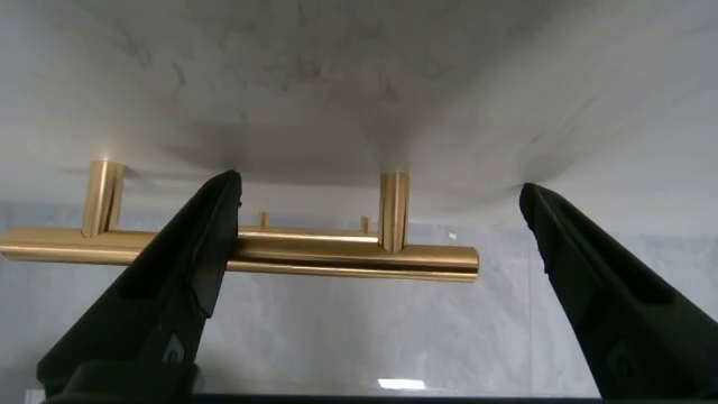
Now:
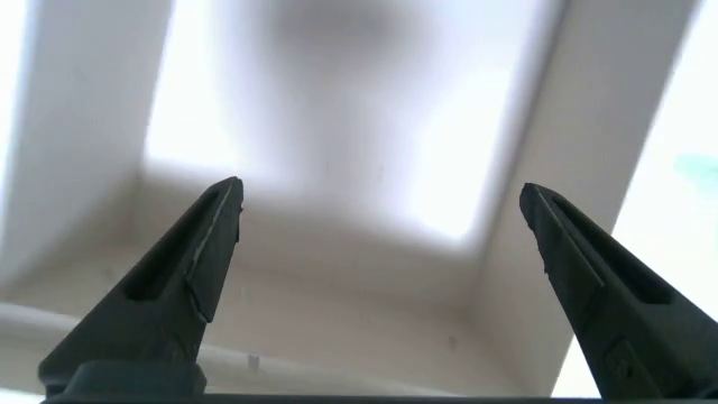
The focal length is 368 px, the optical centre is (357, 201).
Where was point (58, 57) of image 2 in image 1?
out of view
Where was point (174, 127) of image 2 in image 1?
out of view
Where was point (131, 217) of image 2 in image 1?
out of view
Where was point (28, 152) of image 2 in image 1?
out of view
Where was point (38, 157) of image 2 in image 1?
out of view
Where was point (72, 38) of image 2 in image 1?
out of view
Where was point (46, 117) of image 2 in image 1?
out of view
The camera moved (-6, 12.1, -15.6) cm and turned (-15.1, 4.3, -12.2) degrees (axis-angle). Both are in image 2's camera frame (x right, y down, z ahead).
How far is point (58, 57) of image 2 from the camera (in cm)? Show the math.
Match in image 1: out of view, so can't triangulate
Depth ~ 20.4 cm
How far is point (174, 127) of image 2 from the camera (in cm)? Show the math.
Match in image 1: out of view, so can't triangulate
Depth ~ 32.5 cm
